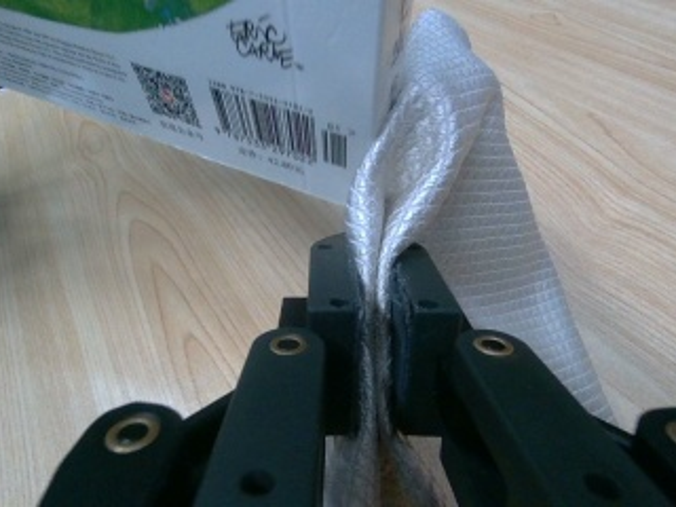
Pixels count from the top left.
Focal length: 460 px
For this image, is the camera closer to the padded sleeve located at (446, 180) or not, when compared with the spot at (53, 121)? Yes.
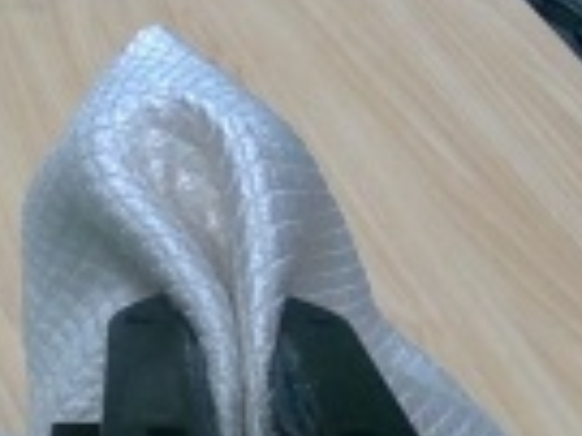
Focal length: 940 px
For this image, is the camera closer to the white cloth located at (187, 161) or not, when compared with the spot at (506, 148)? Yes.
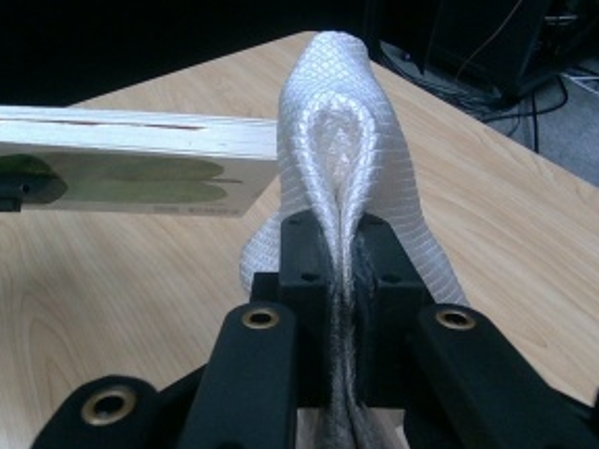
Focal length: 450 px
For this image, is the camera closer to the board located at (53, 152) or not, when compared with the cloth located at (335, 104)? No.
